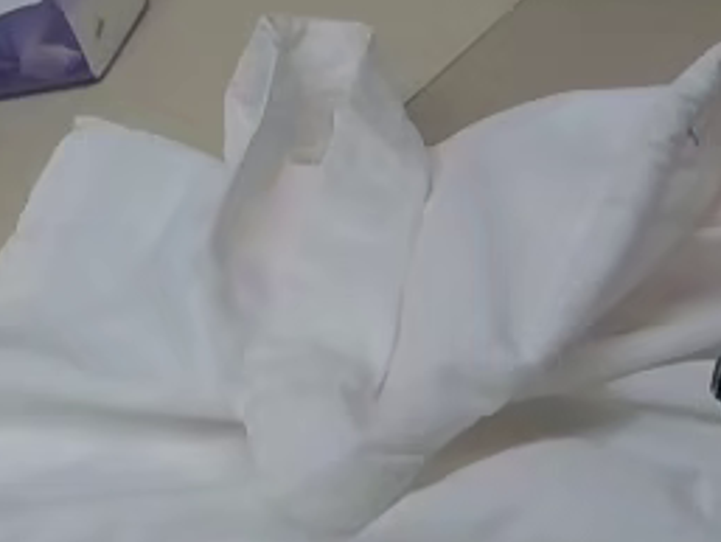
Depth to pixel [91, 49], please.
55.9 centimeters.
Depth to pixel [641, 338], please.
31.0 centimeters.
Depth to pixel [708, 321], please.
31.0 centimeters.
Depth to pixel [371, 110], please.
39.1 centimeters.
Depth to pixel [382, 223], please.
35.6 centimeters.
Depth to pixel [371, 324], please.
32.5 centimeters.
